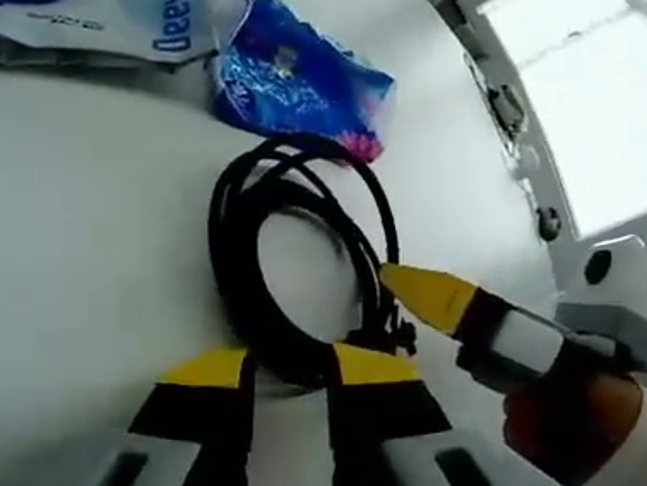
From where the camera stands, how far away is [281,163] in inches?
6.47

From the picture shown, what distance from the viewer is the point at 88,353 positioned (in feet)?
0.288

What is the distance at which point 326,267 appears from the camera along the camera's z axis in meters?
0.183

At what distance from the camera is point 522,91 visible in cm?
190.6

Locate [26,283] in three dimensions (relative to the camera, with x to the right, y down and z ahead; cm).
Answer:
(-8.3, 1.5, 7.7)

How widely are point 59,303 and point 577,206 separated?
2.269 metres

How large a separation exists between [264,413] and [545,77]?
2478mm

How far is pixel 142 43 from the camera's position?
0.363ft

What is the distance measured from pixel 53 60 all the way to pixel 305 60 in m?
0.141

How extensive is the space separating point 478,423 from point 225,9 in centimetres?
39.3

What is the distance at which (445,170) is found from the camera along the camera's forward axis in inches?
15.60

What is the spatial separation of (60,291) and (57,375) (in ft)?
0.084

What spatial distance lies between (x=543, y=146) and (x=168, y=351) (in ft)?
7.445

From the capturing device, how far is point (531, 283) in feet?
2.419

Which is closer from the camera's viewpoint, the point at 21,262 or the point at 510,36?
the point at 21,262

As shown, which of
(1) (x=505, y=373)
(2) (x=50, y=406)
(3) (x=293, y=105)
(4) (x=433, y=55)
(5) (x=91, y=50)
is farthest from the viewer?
(4) (x=433, y=55)

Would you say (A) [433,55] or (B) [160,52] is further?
(A) [433,55]

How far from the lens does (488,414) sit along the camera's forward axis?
12.64 inches

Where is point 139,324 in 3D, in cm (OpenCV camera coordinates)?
(-5.8, 2.8, 10.4)

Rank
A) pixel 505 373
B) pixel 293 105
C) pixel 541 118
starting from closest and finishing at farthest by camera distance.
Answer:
pixel 505 373
pixel 293 105
pixel 541 118

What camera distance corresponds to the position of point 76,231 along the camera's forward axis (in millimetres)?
93

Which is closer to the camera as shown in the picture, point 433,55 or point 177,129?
point 177,129

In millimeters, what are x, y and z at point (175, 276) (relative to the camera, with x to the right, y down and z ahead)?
(-51, 13, 118)
